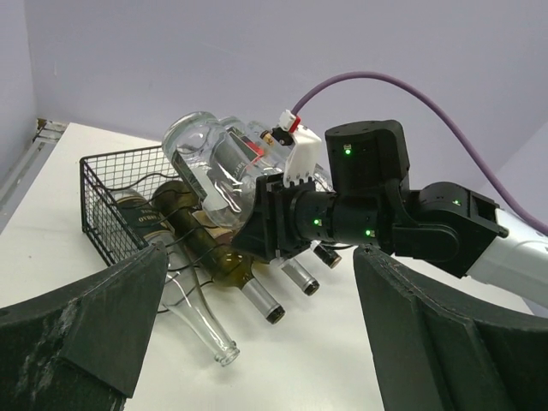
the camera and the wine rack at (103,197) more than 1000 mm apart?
no
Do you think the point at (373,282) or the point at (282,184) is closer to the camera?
point at (373,282)
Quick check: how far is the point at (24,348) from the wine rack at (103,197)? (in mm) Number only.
410
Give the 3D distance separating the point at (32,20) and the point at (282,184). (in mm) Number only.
576
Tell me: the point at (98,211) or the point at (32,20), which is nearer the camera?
point at (98,211)
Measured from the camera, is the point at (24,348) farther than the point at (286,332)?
no
